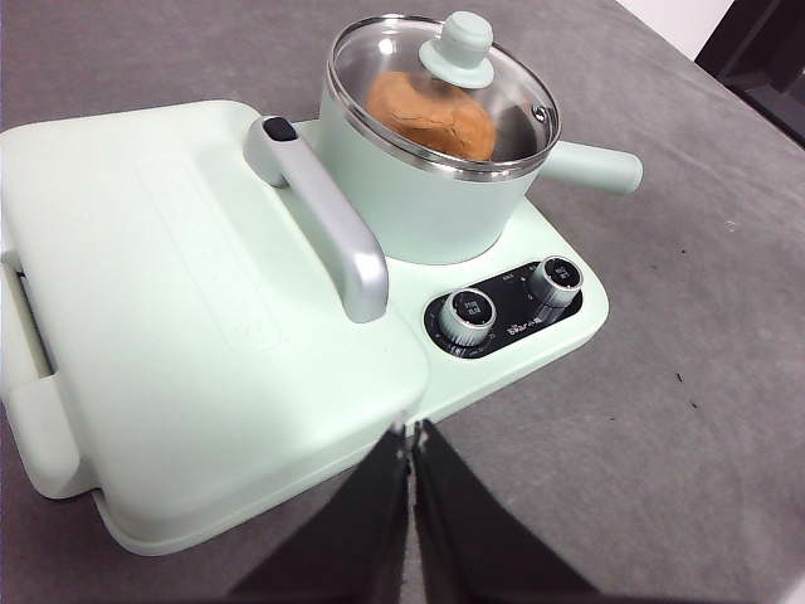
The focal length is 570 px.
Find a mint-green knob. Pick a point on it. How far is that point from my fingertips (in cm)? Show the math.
Where the fingertips would meet: pixel (416, 439), depth ≈ 12.3 cm
Mint-green knob: pixel (454, 57), depth ≈ 34.4 cm
Forward = object depth − fingertip depth = 34.4 − 12.3 = 22.1 cm
Right of the fingertips ≈ 2.5 cm
Down from the fingertips ≈ -17.7 cm
Straight-line distance = √(forward² + right² + down²) = √(22.1² + 2.5² + (-17.7)²) = 28.4 cm
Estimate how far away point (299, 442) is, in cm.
26.5
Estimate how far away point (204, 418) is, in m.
0.26
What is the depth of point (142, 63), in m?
0.53
